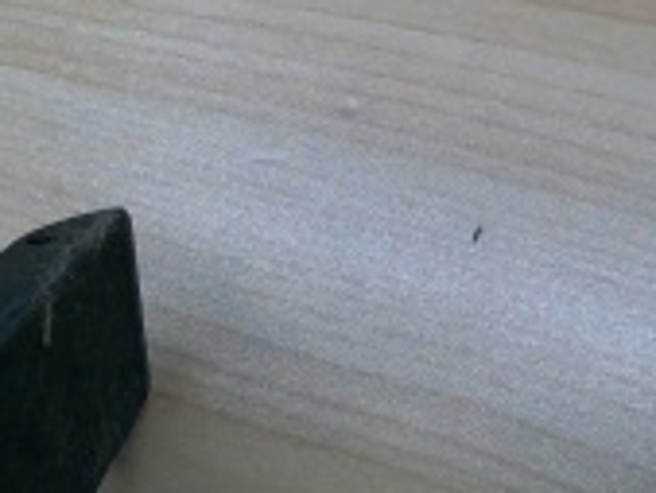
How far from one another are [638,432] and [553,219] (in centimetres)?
2.9

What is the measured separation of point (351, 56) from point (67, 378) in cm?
6.5

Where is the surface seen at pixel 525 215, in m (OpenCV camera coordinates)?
(0.026, -0.004, 0.109)

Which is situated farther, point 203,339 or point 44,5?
point 44,5

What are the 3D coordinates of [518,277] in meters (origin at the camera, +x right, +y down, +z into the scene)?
(0.024, 0.004, 0.105)

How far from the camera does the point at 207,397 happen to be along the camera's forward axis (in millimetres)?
102

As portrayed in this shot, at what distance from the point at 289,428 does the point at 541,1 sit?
7.3cm

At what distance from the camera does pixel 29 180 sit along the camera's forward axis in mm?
118

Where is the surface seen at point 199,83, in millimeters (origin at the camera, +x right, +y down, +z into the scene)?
(-18, -23, 122)

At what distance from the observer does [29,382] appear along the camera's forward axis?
7.1 centimetres

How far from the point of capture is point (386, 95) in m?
0.119

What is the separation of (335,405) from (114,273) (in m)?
0.031

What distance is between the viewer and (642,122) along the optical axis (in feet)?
0.371

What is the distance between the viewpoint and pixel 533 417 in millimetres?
97

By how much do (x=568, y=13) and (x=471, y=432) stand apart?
65 millimetres

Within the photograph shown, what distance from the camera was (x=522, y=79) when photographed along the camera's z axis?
0.118 meters

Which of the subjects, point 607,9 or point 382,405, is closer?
point 382,405

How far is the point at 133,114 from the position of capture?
0.121 metres

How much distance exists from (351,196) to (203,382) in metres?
0.030

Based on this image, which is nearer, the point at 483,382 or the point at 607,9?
the point at 483,382

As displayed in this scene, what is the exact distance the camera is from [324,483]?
0.096 m
